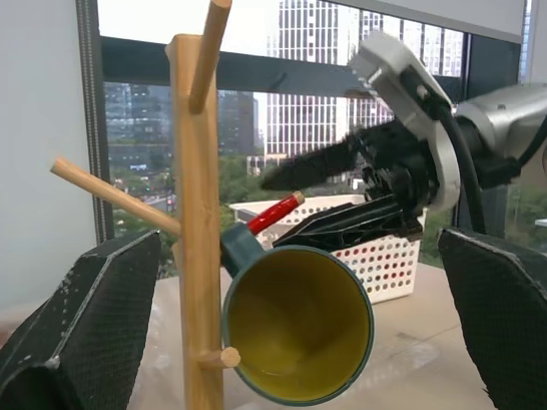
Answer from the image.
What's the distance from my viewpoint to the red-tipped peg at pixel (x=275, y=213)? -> Depth: 22.5 centimetres.
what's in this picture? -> a mug with a yellow inside hangs on a wooden stand with pegs, with a robot arm reaching in from the right.
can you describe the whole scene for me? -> a wooden stand with several pegs is in front of a big window, and a mug hangs by its handle from a peg with a red section. a white and black robot arm comes in from the right, and a white basket with holes sits on the table behind. tall buildings and some greenery are visible outside, and dark gripper fingers show at both sides of the frame.
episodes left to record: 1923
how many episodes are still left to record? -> there are 1923 episodes left to record.
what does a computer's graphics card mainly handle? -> rendering images and video
